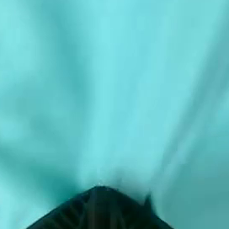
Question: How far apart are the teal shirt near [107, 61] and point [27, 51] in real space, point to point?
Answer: 23 millimeters

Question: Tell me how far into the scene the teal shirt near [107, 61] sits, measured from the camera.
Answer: 114 millimeters

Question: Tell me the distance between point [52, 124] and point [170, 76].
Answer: 40 millimeters

